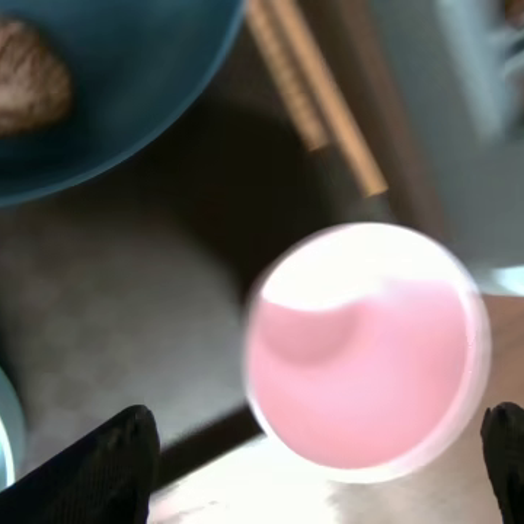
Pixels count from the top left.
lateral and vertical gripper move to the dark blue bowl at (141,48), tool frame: 7.5 cm to the left, then 6.6 cm up.
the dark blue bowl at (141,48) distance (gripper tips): 17.5 cm.
